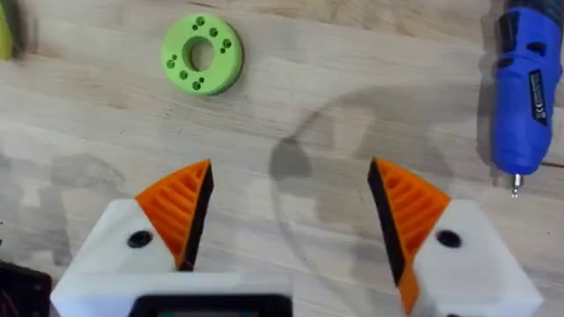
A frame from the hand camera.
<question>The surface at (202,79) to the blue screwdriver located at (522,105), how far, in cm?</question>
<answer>32.0 centimetres.</answer>
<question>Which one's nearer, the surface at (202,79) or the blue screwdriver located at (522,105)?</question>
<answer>The blue screwdriver located at (522,105).</answer>
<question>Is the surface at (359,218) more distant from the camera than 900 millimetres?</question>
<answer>No.</answer>
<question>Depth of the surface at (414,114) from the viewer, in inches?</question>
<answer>13.7 inches.</answer>
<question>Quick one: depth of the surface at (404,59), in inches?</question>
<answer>13.5 inches.</answer>
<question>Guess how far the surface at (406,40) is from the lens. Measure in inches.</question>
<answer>13.4 inches.</answer>
